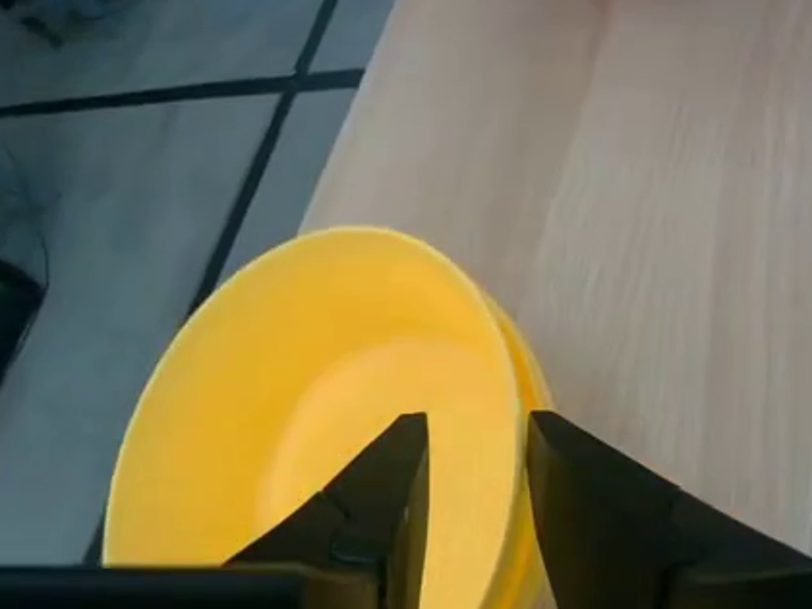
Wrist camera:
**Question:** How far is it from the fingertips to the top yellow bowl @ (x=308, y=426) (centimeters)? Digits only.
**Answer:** 8.6

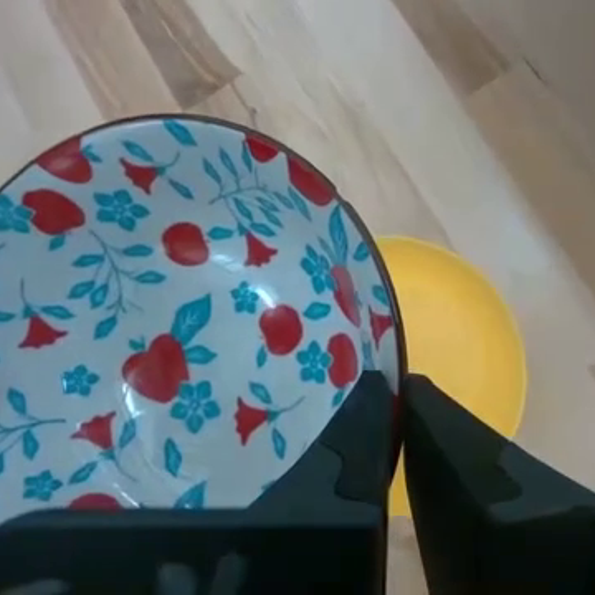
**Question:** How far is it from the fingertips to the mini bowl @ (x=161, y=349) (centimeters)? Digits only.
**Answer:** 6.8

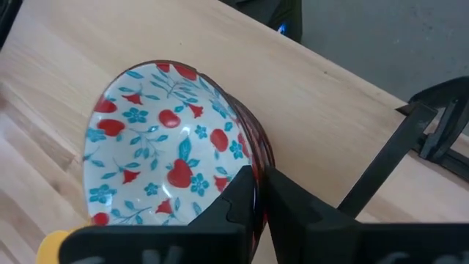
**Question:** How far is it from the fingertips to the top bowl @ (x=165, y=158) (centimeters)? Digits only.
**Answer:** 8.1

